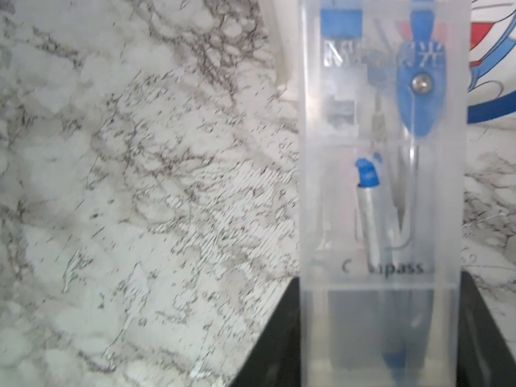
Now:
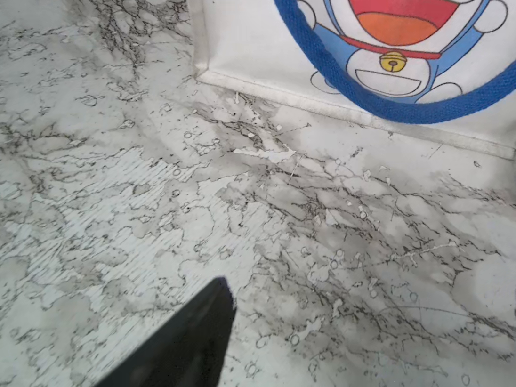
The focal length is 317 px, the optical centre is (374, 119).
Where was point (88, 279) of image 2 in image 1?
[239, 258]
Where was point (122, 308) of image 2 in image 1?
[265, 276]
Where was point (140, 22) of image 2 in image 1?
[226, 55]
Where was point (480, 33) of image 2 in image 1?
[515, 41]
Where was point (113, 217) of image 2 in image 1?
[245, 214]
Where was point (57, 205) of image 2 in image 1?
[206, 208]
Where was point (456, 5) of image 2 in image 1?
[492, 24]
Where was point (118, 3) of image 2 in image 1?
[207, 41]
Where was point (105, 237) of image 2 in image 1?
[242, 228]
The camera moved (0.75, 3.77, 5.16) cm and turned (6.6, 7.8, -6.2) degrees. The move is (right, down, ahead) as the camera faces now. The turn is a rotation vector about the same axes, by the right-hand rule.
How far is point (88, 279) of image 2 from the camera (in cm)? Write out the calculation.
In image 1: (239, 258)
Lens distortion: small, but non-square pixels can throw off triangulation
Depth ≈ 19.3 cm
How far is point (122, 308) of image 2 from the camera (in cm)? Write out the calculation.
In image 1: (265, 276)
Lens distortion: small, but non-square pixels can throw off triangulation
Depth ≈ 18.9 cm
